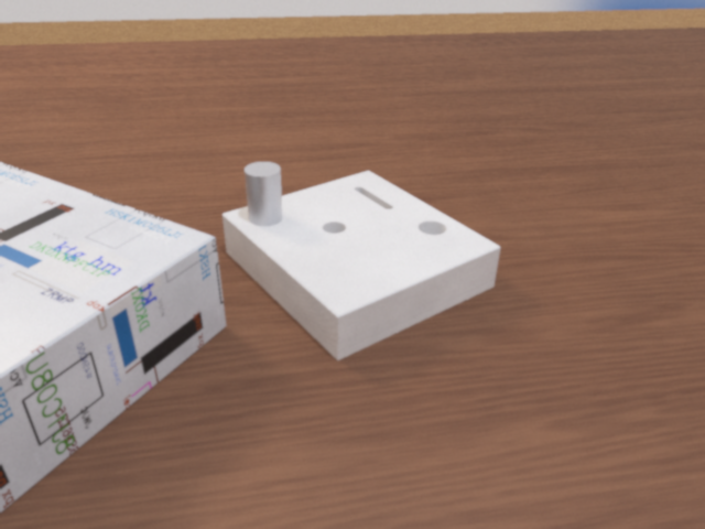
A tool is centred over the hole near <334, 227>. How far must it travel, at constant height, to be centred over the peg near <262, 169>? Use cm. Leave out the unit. 3
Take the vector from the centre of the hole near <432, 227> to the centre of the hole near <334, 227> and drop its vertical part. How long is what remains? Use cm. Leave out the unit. 5
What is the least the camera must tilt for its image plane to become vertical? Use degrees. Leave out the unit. 33
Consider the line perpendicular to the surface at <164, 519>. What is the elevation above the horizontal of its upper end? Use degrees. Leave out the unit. 90
